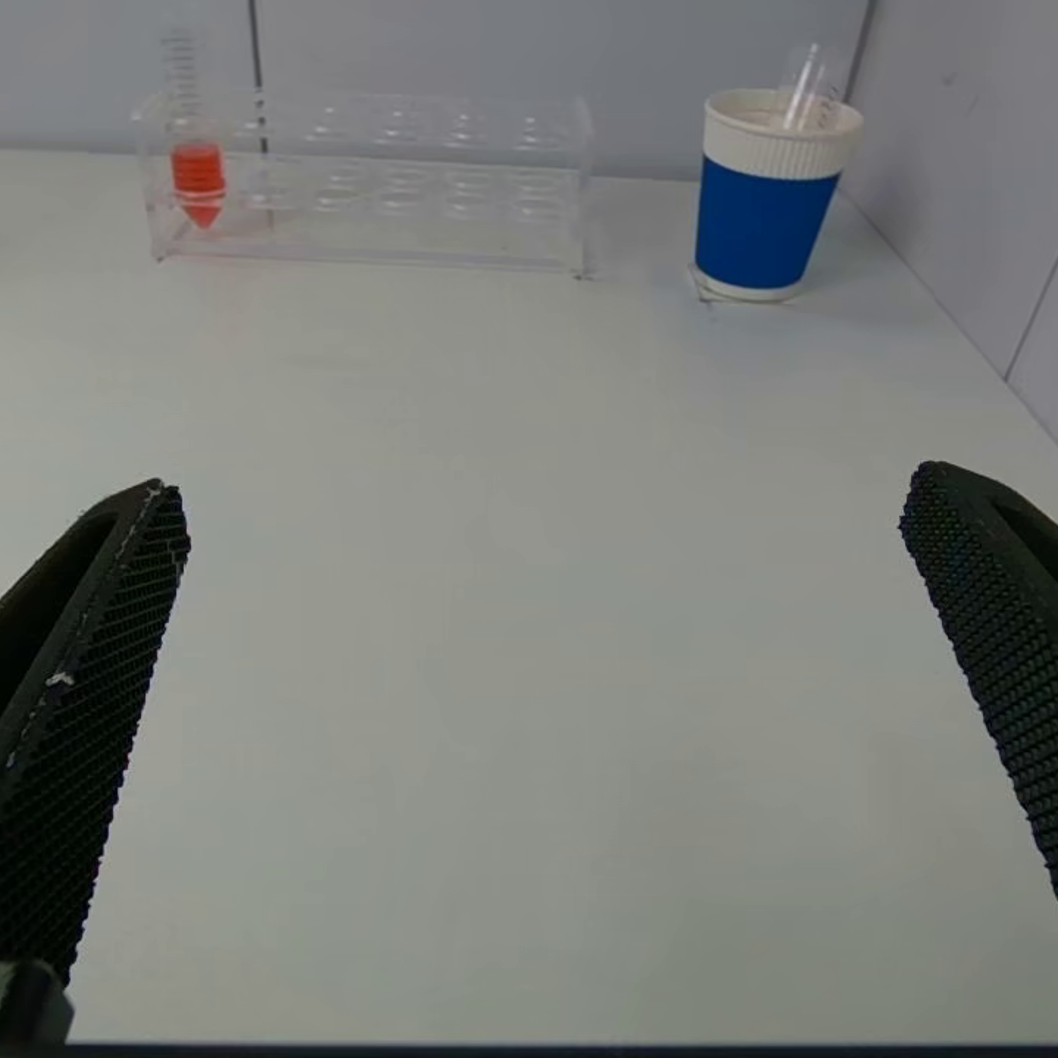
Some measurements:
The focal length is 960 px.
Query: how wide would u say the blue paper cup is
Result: Approximately 6.2 cm.
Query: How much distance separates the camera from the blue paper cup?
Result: The depth is 45.8 cm.
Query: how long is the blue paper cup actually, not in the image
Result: 10.9 cm.
